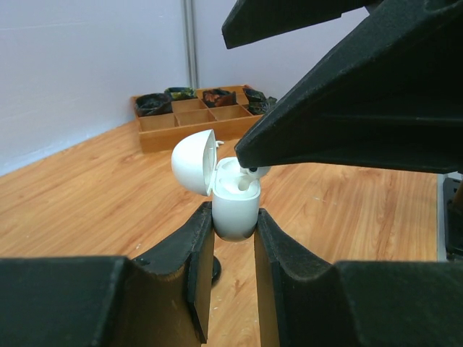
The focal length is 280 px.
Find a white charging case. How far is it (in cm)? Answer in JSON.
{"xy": [235, 189], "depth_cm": 11.4}
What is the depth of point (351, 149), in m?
0.10
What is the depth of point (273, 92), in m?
0.85
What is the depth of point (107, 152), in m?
0.61
